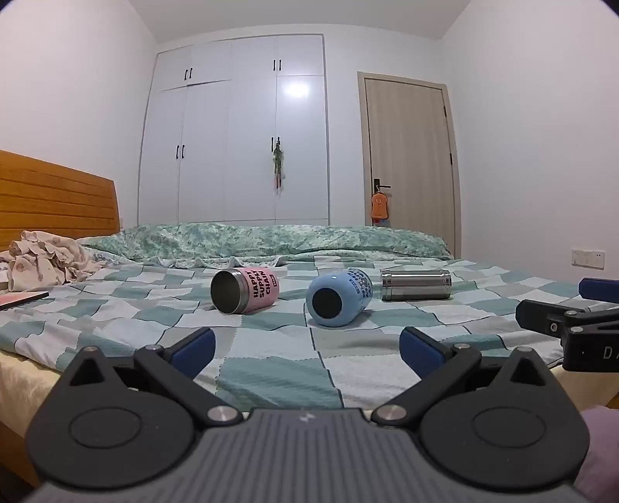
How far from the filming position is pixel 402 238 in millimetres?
1236

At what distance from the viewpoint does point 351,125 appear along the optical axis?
2303mm

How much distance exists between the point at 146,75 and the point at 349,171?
222.2 cm

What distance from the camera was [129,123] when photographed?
6.536 feet

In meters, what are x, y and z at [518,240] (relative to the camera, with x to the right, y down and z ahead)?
(1.470, -0.121, 1.650)

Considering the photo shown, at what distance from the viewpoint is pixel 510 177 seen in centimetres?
167.7

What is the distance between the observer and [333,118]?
2.294 meters

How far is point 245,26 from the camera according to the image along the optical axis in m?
2.185

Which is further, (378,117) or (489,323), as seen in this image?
(378,117)

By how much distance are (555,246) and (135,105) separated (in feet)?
11.275

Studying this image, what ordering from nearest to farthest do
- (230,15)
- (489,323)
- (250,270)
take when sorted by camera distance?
1. (489,323)
2. (250,270)
3. (230,15)

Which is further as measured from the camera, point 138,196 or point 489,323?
point 138,196

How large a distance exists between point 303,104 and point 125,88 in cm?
160.9

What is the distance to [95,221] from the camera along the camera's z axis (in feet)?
5.132

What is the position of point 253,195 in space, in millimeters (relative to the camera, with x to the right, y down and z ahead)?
(-451, -515, 2317)

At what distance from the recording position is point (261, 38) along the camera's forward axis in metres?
2.211

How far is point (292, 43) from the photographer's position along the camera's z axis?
2228 mm

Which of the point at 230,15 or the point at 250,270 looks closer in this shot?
the point at 250,270

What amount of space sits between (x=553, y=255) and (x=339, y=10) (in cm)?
273.5

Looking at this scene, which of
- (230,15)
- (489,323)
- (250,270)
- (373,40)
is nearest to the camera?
(489,323)

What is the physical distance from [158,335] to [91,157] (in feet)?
6.587

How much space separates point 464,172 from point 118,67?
3166mm

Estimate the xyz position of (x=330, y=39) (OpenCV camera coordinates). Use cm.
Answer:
(21.3, -213.2, 223.5)
